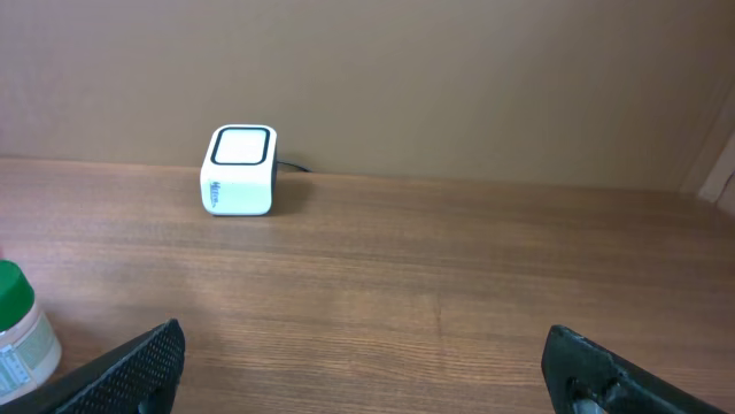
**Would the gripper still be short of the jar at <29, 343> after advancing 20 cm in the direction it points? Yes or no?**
no

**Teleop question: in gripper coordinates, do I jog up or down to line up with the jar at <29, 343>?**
down

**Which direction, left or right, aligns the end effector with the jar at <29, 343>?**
left

